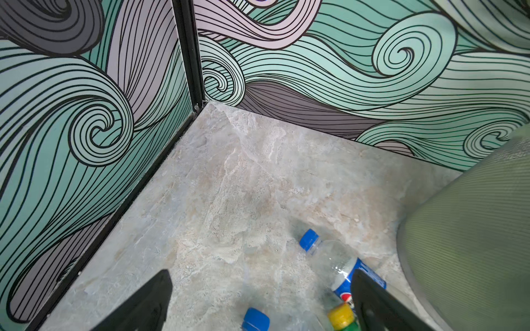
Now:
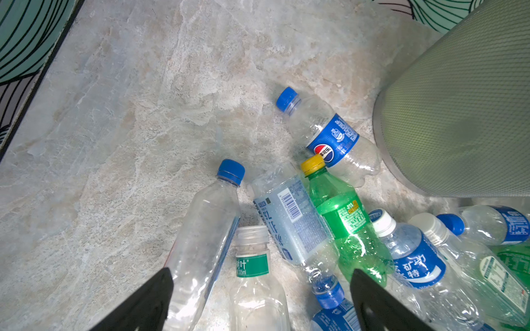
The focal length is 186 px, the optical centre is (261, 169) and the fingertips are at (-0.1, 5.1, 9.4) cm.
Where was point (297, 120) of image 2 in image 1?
[320, 261]
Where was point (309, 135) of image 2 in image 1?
[334, 277]
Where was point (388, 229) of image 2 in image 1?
out of view
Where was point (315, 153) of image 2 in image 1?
[342, 300]
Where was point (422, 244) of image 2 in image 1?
out of view
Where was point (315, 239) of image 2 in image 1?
out of view
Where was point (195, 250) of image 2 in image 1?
out of view
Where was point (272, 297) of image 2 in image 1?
out of view
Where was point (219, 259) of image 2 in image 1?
out of view
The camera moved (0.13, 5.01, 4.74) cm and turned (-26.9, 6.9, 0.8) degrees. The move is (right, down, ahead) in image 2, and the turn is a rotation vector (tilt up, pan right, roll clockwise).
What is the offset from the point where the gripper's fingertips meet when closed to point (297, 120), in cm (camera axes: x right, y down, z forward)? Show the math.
In image 1: (320, 261)
Lens distortion: small, but non-square pixels can throw off triangulation
Estimated depth ≈ 24.6 cm
Right of the camera ≈ 4.8 cm
Down from the camera ≈ -6.1 cm
From the fingertips = (right, down, depth) - fingertips = (4.8, -6.1, 24.6) - (-0.1, 5.1, 9.4) = (4.9, -11.2, 15.2) cm
Between the fingers? no
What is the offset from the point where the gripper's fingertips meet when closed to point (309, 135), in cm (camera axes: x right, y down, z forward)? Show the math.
In image 1: (334, 277)
Lens distortion: small, but non-square pixels can throw off triangulation
Estimated depth ≈ 24.3 cm
Right of the camera ≈ 6.3 cm
Down from the camera ≈ -4.1 cm
From the fingertips = (right, down, depth) - fingertips = (6.3, -4.1, 24.3) - (-0.1, 5.1, 9.4) = (6.4, -9.2, 14.9) cm
Between the fingers? no
